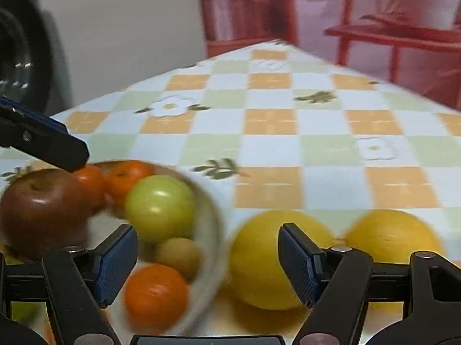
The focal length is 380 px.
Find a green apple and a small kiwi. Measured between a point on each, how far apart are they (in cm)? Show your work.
Green apple: pixel (161, 209), depth ≈ 23.1 cm
Small kiwi: pixel (179, 255), depth ≈ 21.6 cm
Difference across the image ≈ 2.8 cm
Depth difference = 23.1 - 21.6 = 1.5 cm
Total distance = sqrt(difference across the image^2 + depth difference^2) = sqrt(2.8^2 + 1.5^2) = 3.2 cm
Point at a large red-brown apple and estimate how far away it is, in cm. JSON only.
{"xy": [42, 211], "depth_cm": 22.1}
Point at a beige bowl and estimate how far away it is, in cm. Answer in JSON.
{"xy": [213, 234], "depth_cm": 23.3}
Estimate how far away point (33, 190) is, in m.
0.228
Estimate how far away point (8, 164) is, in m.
0.378
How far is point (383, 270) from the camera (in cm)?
9.1
